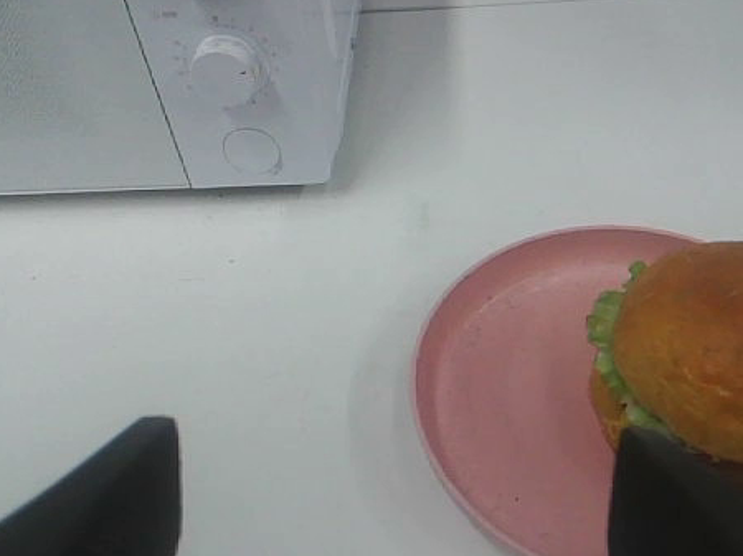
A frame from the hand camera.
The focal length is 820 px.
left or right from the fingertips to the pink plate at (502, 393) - right
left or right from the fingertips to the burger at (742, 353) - right
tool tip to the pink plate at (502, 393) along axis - 26.7cm
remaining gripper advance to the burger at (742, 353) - 17.1cm
